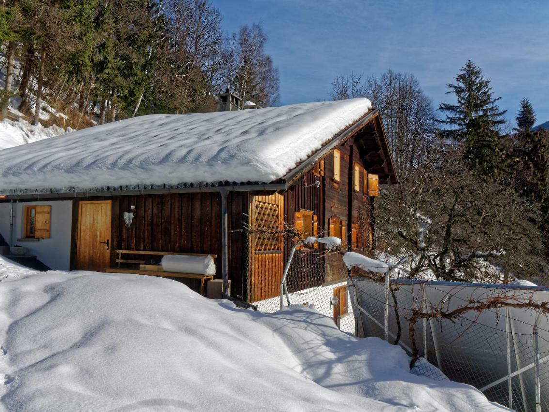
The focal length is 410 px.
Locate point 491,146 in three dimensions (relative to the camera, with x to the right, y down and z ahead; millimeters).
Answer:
(14900, -4084, 28419)

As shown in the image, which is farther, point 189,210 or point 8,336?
point 189,210

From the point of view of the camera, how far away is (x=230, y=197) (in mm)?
7783

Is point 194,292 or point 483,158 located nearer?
point 194,292

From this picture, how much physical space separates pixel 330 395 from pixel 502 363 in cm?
270

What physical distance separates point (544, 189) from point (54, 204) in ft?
93.0

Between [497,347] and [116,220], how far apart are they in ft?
24.1

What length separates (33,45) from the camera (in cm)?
1961

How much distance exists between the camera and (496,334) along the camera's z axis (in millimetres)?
4961

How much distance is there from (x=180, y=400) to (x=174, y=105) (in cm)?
2545

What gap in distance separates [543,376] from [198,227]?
580 cm

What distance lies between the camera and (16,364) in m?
3.10

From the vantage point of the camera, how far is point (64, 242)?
940 centimetres

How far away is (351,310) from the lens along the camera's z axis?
12.3 metres

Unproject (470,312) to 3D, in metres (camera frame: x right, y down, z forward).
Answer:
(2.42, 1.31, 5.10)

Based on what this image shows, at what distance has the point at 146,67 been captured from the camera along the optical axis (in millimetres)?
25459

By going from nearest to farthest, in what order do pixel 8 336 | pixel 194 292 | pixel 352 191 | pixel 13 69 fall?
pixel 8 336 → pixel 194 292 → pixel 352 191 → pixel 13 69

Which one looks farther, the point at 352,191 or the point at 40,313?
the point at 352,191

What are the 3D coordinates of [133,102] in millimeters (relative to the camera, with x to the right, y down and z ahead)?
(-8642, -6359, 24932)

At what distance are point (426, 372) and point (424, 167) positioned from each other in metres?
18.8

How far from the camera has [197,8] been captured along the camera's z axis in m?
29.2

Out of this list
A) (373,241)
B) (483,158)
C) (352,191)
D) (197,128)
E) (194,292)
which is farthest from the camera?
(483,158)

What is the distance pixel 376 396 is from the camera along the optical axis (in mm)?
3869
